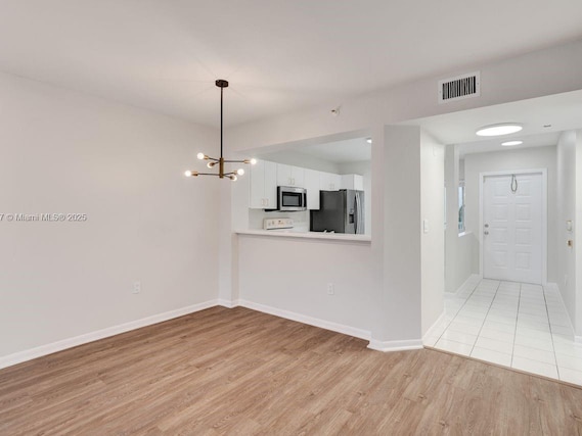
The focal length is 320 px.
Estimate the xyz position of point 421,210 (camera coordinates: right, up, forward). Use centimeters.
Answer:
(130, 7, 315)

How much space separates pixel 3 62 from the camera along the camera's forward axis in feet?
8.13

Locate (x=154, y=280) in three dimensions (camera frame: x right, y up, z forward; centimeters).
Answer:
(-161, -74, 372)

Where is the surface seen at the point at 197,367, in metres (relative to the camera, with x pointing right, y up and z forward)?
(-0.79, -1.27, 2.68)

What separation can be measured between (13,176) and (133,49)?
157 cm

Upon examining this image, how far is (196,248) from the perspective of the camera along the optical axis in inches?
165

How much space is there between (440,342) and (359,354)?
0.92 metres

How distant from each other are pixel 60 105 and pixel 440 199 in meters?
4.08

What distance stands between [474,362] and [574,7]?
2.67 meters

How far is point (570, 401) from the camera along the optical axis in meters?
2.23

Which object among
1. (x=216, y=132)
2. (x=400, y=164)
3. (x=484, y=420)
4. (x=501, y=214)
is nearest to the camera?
(x=484, y=420)

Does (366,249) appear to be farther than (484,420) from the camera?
Yes

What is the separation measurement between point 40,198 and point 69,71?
1.15 m

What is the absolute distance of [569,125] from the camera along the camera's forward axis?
9.82 feet

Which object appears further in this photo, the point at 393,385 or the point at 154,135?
the point at 154,135

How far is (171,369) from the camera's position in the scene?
2.65m

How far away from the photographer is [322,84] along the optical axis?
2907 mm

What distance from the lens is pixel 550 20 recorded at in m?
1.96

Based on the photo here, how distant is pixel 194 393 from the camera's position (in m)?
2.30

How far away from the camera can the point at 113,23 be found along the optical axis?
1.98m

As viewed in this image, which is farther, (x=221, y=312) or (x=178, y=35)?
(x=221, y=312)

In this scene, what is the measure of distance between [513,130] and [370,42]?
182 centimetres

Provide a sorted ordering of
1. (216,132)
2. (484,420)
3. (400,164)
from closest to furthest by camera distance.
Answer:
1. (484,420)
2. (400,164)
3. (216,132)
